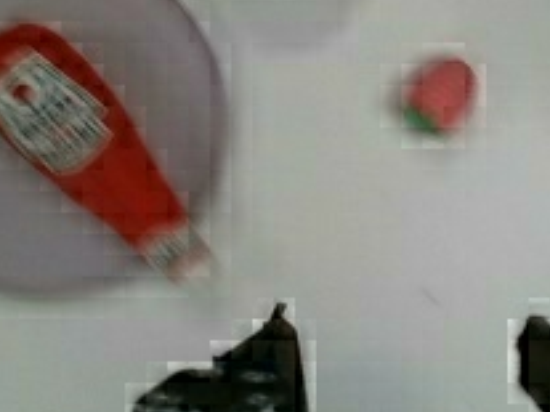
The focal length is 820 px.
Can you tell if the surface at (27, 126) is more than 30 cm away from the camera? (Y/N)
Y.
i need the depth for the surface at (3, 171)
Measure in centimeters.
54.9 cm.
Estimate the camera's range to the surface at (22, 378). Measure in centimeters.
It's about 56.1 cm away.
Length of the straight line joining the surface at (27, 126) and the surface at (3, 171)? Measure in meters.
Close to 0.052 m.
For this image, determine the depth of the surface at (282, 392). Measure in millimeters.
About 126 mm.
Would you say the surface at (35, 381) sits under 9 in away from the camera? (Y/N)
N.
